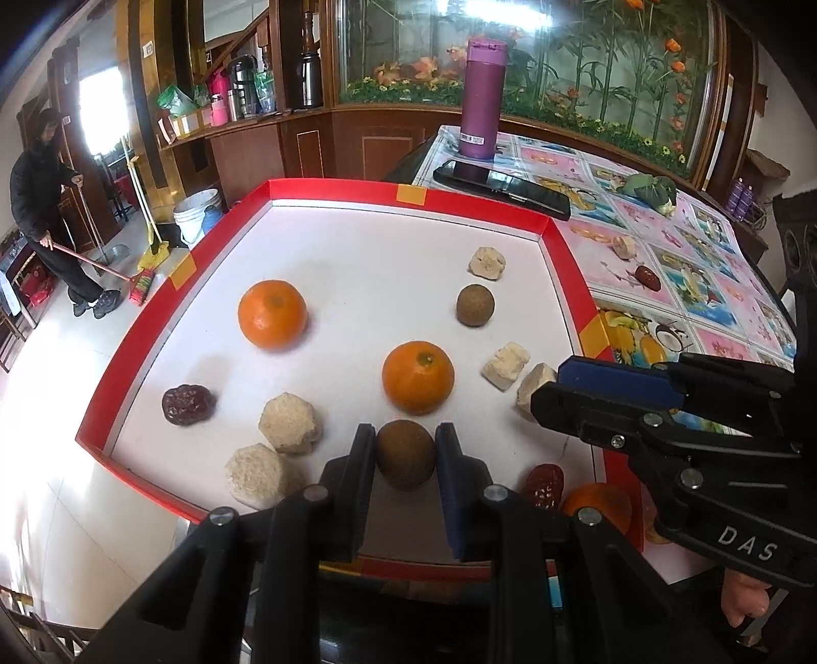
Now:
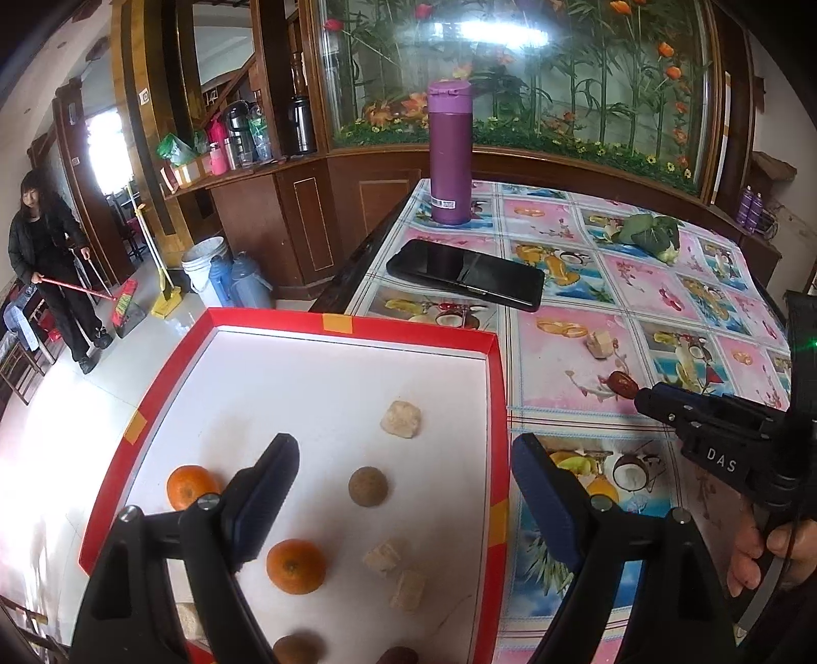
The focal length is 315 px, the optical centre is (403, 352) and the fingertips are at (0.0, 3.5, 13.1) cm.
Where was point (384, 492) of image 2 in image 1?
[490, 312]
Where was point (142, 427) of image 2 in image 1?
[191, 273]
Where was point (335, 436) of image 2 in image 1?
[423, 276]
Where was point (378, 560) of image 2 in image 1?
[508, 359]
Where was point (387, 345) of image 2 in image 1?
[454, 219]
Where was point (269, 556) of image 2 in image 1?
[391, 358]
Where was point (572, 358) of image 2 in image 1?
[603, 255]
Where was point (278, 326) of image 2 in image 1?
[345, 197]
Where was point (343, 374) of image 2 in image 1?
[419, 235]
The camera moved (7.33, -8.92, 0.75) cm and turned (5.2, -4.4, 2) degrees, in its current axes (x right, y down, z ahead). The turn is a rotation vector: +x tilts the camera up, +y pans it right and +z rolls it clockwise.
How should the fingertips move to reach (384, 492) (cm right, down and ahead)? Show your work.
In image 1: (490, 312)
Lens distortion: too large to triangulate
Depth by eye ≈ 16.3 cm
Right of the camera ≈ -1.1 cm
Down from the camera ≈ 7.8 cm
From the fingertips = (right, down, depth) - fingertips = (-1.1, 7.8, 16.3) - (0.0, 3.5, 13.1) = (-1.1, 4.3, 3.2) cm
Between the fingers? no
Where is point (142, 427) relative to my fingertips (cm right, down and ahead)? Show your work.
In image 1: (191, 273)
Lens distortion: too large to triangulate
Depth by eye ≈ 17.6 cm
Right of the camera ≈ -20.4 cm
Down from the camera ≈ 5.9 cm
From the fingertips = (right, down, depth) - fingertips = (-20.4, 5.9, 17.6) - (0.0, 3.5, 13.1) = (-20.4, 2.4, 4.5) cm
Between the fingers? no
